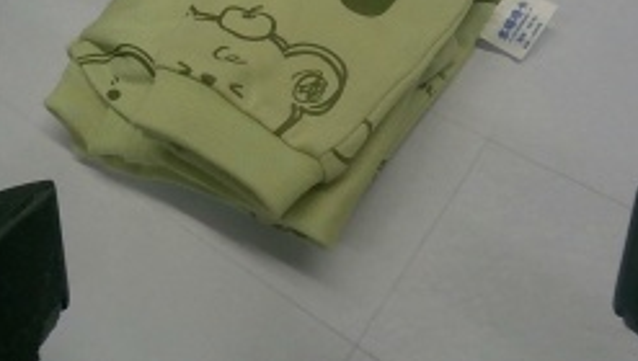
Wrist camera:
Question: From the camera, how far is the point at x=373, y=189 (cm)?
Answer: 21.4 cm.

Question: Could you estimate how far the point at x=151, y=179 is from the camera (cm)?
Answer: 21.7 cm.

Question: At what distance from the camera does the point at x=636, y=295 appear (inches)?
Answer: 3.5 in.

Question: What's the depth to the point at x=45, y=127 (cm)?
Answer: 24.2 cm.

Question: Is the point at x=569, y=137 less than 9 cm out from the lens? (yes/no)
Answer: No.

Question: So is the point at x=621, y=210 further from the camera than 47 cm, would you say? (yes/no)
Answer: No.

